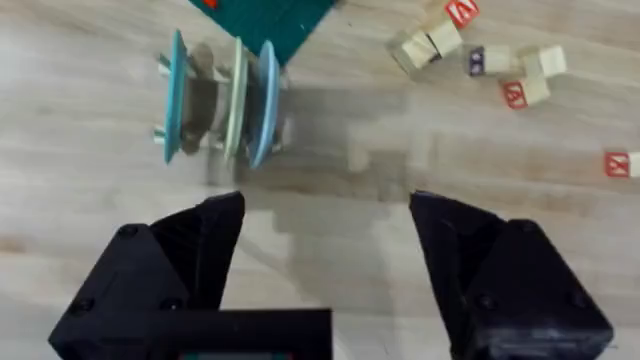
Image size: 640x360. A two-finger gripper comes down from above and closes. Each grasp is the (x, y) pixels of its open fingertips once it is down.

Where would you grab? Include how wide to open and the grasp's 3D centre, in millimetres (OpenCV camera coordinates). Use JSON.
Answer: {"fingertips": [[523, 112], [537, 45]], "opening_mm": 80, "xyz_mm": [244, -113, 432]}

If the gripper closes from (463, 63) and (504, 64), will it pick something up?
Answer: Yes

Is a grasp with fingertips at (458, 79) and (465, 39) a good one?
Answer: No

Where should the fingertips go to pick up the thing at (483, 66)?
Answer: [[481, 84], [488, 44]]

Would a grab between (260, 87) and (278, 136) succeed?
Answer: No

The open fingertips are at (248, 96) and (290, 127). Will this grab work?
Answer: Yes

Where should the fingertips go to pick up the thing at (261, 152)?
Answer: [[250, 107], [289, 112]]

